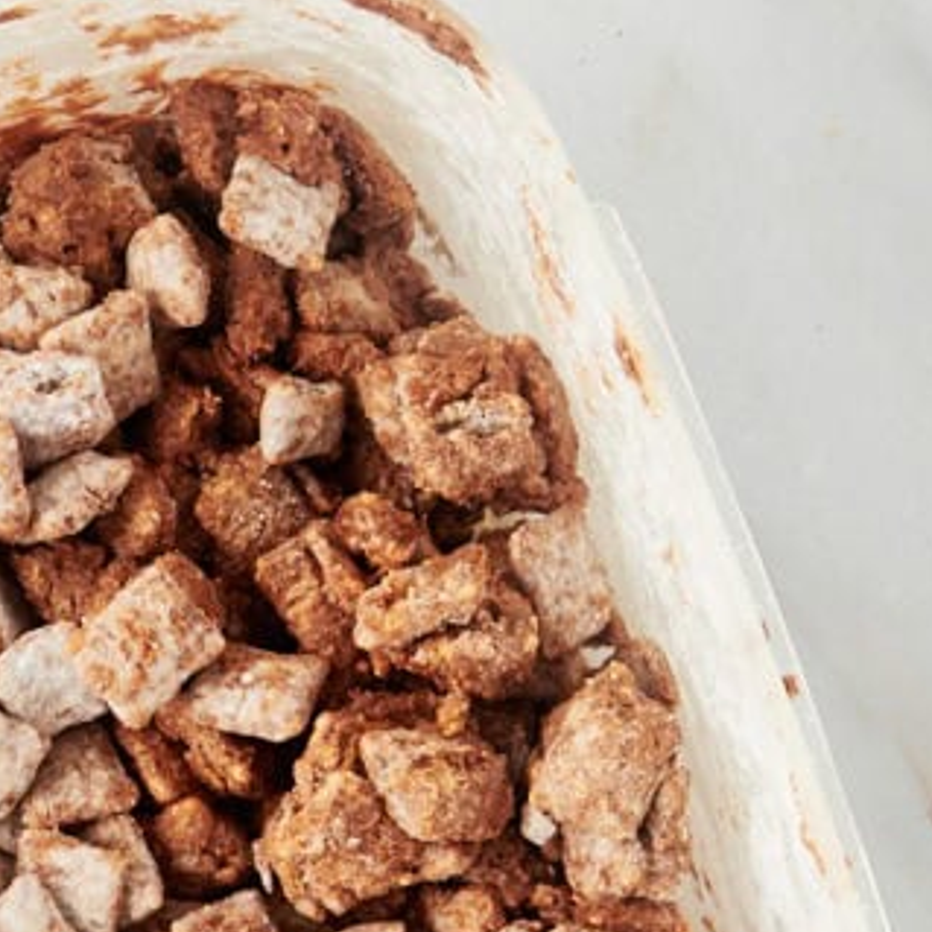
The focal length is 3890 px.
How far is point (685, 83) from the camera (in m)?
0.605
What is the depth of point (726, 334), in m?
0.604
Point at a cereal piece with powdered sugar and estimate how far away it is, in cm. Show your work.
Location: (609, 787)
Edges: (603, 667), (615, 898)
Apparent size = sqrt((615 - 603)^2 + (898 - 667)^2) = 231 px
Real size: about 3.1 cm
Depth = focal length * real size / apparent size = 3890 * 3.1 / 231 = 52.2 cm
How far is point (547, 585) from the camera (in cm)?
53.8
